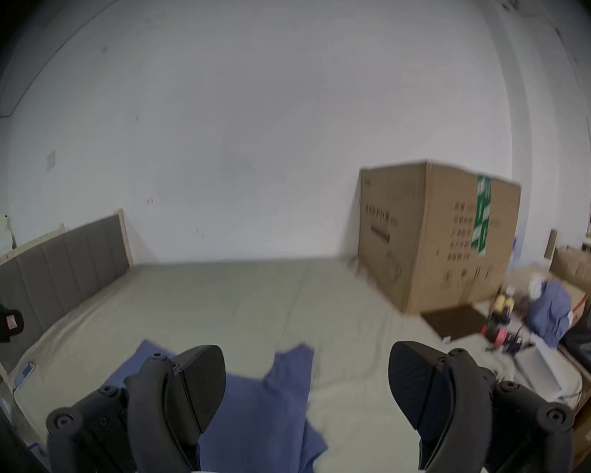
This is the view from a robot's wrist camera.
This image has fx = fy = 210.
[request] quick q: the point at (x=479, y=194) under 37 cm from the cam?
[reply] no
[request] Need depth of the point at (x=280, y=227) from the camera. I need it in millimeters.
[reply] 1150 mm
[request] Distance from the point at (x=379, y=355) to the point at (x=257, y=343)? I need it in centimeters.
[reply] 34.0 cm
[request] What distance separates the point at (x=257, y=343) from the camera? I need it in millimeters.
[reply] 529 mm
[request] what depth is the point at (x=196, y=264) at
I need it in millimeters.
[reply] 1138 mm
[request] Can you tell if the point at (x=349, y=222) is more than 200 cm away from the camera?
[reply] no
